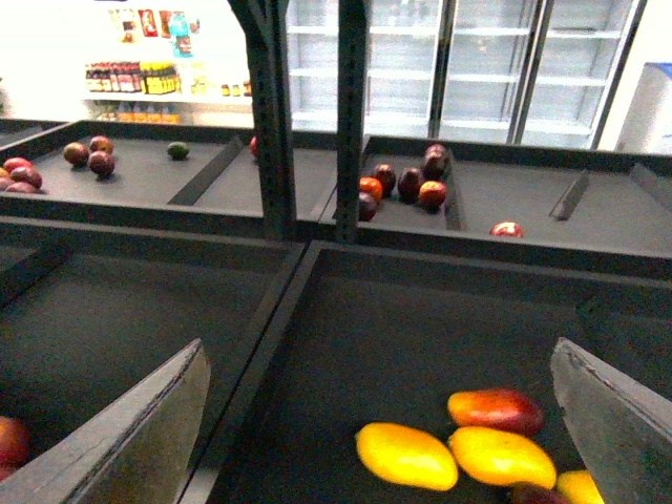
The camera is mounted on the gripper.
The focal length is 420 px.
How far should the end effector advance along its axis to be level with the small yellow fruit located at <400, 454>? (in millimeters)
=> 230 millimeters ahead.
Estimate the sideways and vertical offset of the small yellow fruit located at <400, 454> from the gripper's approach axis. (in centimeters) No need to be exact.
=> It's 7 centimeters to the right and 37 centimeters down in the gripper's frame.
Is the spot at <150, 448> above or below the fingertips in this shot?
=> The spot at <150, 448> appears below the fingertips in the shot.
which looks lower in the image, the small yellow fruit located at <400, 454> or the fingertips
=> The small yellow fruit located at <400, 454> is lower in the image.
